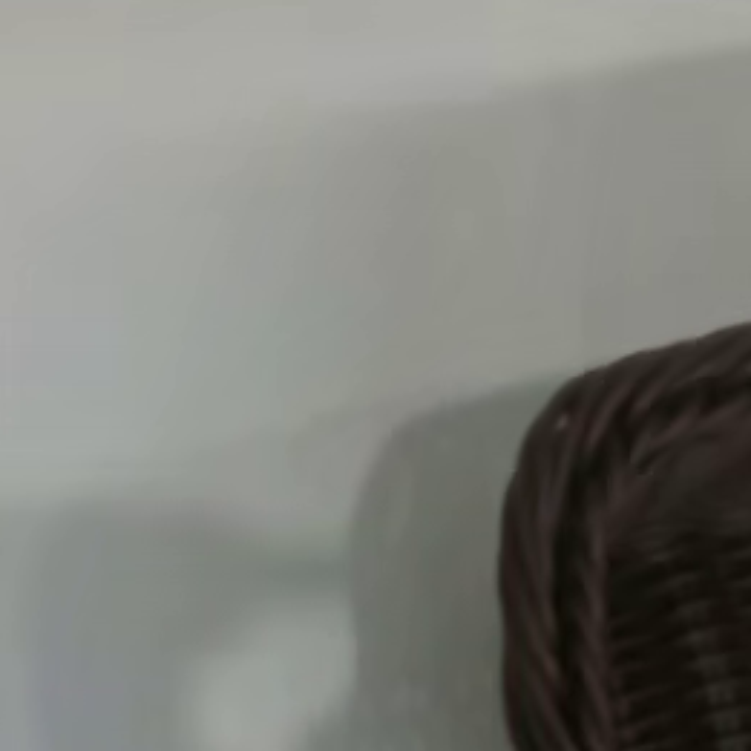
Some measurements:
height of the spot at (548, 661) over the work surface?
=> Its height is 97 mm.
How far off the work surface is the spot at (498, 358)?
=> Its height is 0 mm.
